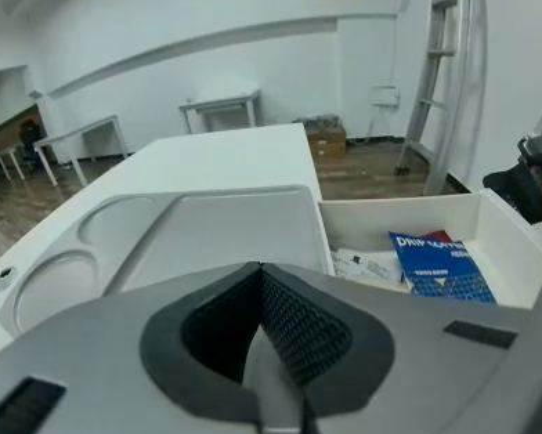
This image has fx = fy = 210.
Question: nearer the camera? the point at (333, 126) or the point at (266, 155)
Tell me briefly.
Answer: Looks like the point at (266, 155).

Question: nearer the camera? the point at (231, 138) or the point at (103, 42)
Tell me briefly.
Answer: Looks like the point at (231, 138).

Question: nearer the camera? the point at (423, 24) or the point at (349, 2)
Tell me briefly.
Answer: Looks like the point at (423, 24).

